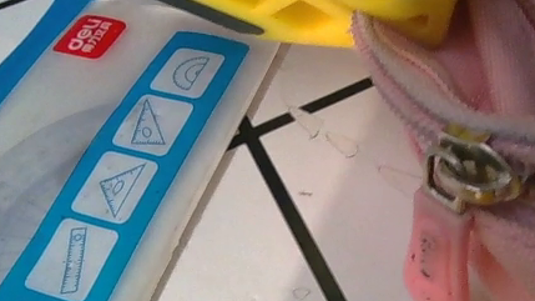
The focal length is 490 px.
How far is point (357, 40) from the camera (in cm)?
9.4
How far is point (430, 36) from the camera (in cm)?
9.6
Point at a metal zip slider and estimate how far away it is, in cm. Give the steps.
Position in the image: (467, 174)
Edges: (439, 138), (488, 204)
Size in the image = sqrt((488 - 439)^2 + (204 - 138)^2) = 82 px
True size ≈ 1.2 cm
Distance from the camera = focal length * true size / size in the image = 490 * 1.2 / 82 = 7.2 cm
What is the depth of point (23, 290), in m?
0.112
